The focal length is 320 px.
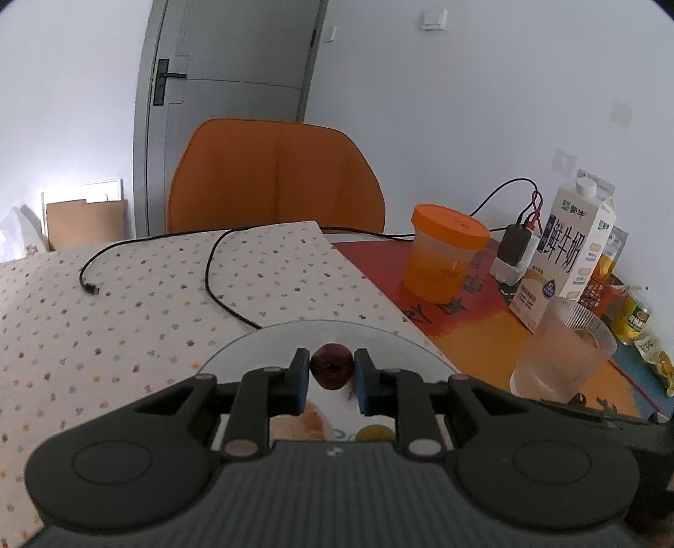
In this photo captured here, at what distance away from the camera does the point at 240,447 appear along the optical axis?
6.0 centimetres

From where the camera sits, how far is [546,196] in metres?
0.610

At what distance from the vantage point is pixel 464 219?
37.8cm

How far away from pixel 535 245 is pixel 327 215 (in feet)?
1.456

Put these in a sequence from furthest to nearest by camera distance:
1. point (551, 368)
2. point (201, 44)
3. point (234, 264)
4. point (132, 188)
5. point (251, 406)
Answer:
point (132, 188) > point (201, 44) > point (234, 264) > point (551, 368) > point (251, 406)

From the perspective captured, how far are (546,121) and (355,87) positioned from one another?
84.0cm

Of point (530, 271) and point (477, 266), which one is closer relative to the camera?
point (530, 271)

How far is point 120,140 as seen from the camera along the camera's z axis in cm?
111.6

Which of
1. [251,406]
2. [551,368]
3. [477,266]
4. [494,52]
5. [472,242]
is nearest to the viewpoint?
[251,406]

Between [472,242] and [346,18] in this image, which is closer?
[472,242]

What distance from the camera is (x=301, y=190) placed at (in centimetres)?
67.4

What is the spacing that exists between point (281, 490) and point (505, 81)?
3.029 feet

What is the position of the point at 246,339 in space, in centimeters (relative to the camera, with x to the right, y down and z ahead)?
(-6.4, 4.1, 21.8)

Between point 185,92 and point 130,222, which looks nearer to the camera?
point 185,92

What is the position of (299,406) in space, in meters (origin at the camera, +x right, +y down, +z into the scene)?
(-0.012, 0.041, 0.097)

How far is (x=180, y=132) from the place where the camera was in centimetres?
125.2

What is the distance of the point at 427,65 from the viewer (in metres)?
0.812

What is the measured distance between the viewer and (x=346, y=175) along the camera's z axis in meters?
0.686

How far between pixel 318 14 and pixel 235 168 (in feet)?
4.440

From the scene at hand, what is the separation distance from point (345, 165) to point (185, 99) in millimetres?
1061

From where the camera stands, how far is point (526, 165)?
63.6 centimetres

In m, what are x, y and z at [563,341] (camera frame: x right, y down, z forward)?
(0.192, 0.050, 0.210)

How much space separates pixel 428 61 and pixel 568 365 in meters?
0.991
